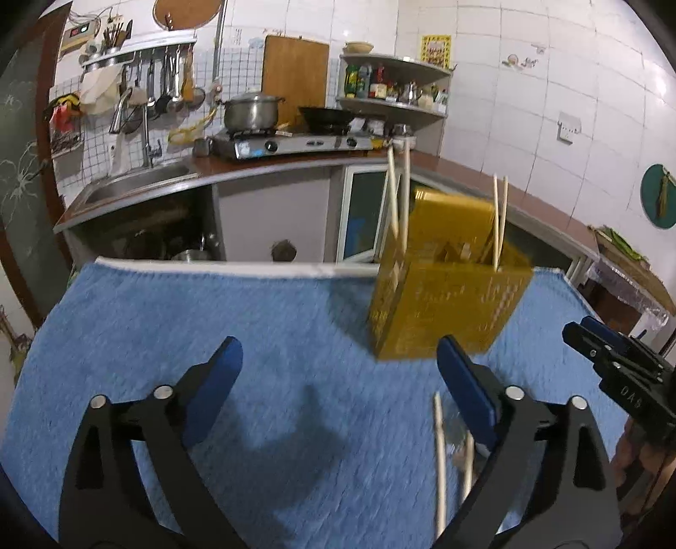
Camera-to-sink at (135, 186) range (cm)? Roughly is fine. Leave out the unit.
=> 70
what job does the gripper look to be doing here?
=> Probably putting chopsticks in a holder
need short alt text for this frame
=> A gripper's view of a kitchen with a yellow holder and thin sticks on a blue cloth.
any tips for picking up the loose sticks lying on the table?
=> Close the jaws gently around the middle of one stick so it doesn't roll or tip as you lift.
How far is the blue towel at (190, 321) from me, looking through this camera (cm)? Roughly is fine. Leave out the unit.
=> 28
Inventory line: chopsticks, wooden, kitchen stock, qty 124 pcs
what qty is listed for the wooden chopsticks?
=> 124 pcs
